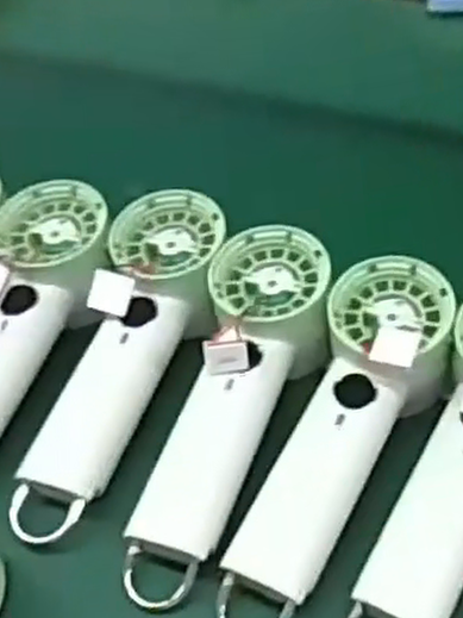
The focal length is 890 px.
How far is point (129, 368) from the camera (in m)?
0.450
